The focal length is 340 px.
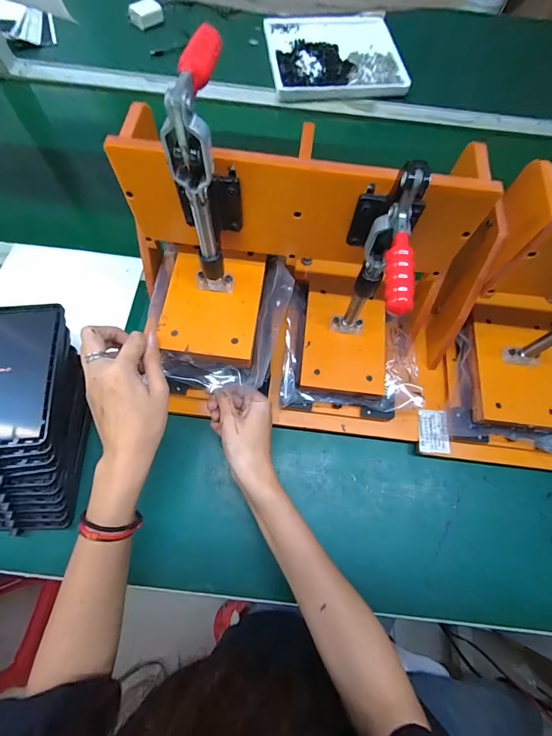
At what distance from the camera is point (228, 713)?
0.750 ft

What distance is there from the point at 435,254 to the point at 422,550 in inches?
13.42

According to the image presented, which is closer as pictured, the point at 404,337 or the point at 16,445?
the point at 16,445

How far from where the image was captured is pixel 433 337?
0.471 metres

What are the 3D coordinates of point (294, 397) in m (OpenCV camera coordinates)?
(0.022, 0.036, 0.417)

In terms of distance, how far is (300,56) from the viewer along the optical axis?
72.0cm

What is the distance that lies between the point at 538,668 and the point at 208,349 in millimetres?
1356

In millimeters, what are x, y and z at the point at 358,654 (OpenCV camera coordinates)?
(71, 248, 298)

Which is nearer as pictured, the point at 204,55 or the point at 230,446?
the point at 204,55

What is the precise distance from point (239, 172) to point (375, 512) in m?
0.397

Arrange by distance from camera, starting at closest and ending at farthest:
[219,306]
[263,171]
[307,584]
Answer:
[263,171] → [307,584] → [219,306]

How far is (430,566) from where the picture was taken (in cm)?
40.6

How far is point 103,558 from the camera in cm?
31.2

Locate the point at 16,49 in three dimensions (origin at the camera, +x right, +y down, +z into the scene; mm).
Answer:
(-523, -643, 696)

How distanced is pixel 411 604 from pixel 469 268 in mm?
386

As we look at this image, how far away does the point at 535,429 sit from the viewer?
1.387 feet

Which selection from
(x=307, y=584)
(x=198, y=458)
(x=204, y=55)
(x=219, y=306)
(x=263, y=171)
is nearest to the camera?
(x=204, y=55)

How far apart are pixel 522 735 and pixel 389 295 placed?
0.756 meters

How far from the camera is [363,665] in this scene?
29.5 cm

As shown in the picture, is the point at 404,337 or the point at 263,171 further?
the point at 404,337

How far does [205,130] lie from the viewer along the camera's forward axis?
0.229 metres

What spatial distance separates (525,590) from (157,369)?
48.0 centimetres

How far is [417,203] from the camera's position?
0.964 ft
